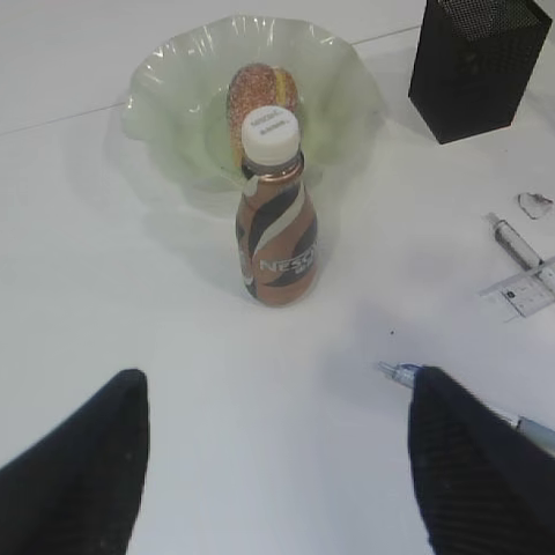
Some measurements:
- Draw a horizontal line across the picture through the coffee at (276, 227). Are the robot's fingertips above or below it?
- below
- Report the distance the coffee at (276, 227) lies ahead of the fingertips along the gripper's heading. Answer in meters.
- 0.240 meters
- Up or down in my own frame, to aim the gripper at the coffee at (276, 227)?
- down
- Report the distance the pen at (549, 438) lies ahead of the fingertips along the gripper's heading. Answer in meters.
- 0.202 meters
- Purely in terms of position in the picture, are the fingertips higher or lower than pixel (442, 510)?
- higher
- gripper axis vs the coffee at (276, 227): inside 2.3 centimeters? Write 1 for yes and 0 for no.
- 0
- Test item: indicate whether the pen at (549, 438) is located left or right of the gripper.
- right
